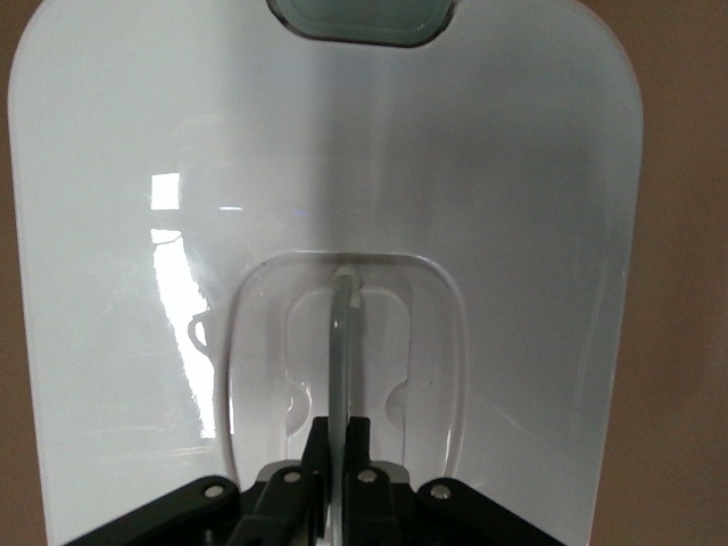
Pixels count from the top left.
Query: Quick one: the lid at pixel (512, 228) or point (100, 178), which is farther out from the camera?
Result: The lid at pixel (512, 228).
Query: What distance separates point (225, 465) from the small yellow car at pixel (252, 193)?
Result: I don't see any small yellow car in this image.
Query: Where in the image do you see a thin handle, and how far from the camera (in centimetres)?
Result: (339, 330), 20.2 centimeters
